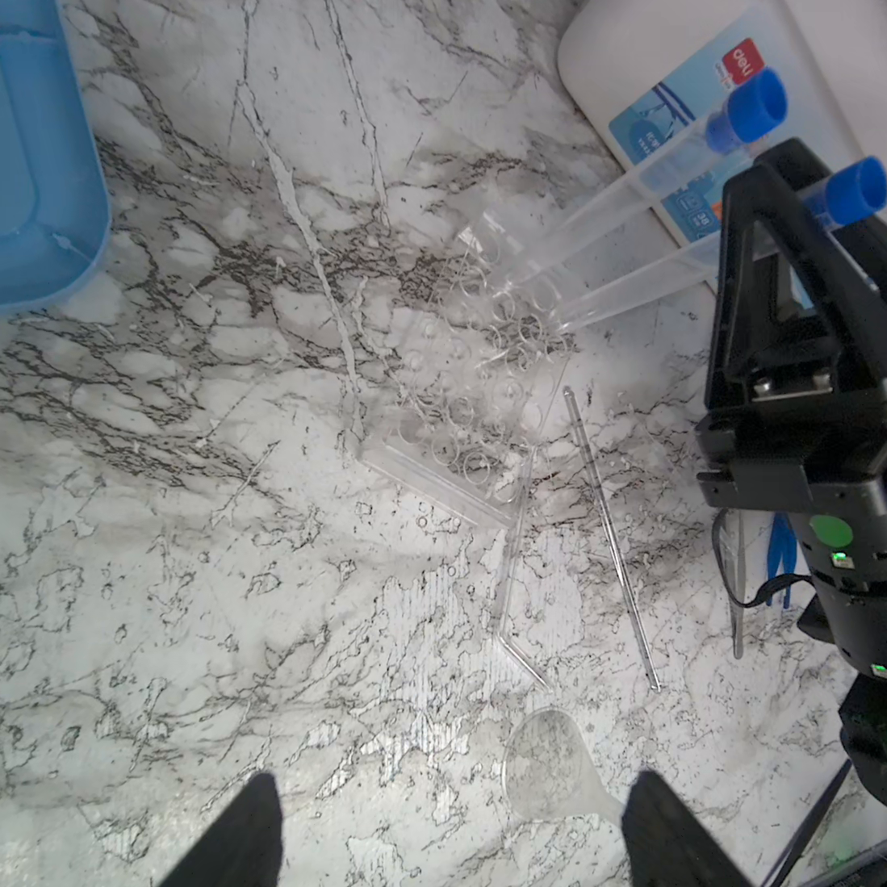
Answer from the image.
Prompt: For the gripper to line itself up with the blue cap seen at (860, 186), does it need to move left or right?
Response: Right.

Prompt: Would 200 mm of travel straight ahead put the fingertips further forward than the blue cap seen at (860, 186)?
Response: Yes.

